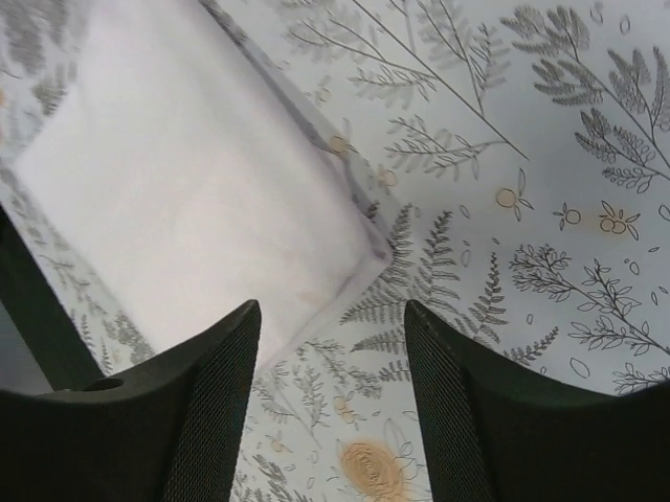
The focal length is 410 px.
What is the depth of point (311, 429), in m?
0.277
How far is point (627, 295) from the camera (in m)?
0.166
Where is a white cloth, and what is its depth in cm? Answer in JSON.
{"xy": [171, 167], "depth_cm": 25.9}
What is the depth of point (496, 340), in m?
0.199
